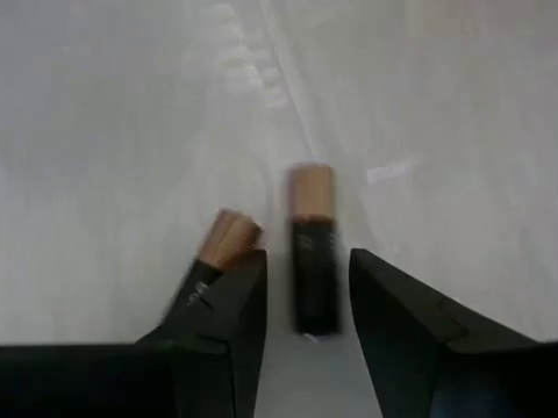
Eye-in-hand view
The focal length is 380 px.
Prompt: What is the direct line distance between the spot at pixel (148,303) and the spot at pixel (428,117)?
1: 11 cm
2: 7 cm
Response: 1

Prompt: Estimate the camera's range to the spot at pixel (428,117).
1: 29 cm
2: 13 cm
Response: 2

Prompt: Distance from the spot at pixel (185,152) to the spot at pixel (136,330)?
1: 6 cm
2: 22 cm
3: 11 cm
Response: 1

Prompt: whats closer to the camera the spot at pixel (29,262) or the spot at pixel (427,38)
1: the spot at pixel (29,262)
2: the spot at pixel (427,38)
Response: 1

Prompt: please estimate depth for the spot at pixel (185,152)
1: 3 cm
2: 2 cm
3: 13 cm
4: 7 cm
Response: 3

